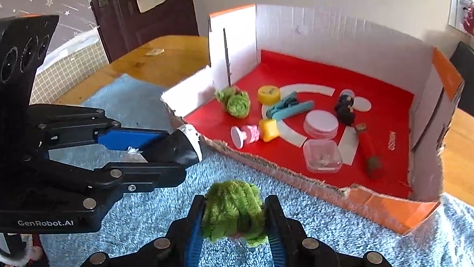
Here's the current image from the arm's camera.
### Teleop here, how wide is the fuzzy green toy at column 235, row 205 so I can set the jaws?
2.8 centimetres

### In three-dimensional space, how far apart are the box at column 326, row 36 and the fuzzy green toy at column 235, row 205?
27.7 centimetres

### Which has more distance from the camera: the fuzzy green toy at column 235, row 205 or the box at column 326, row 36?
the box

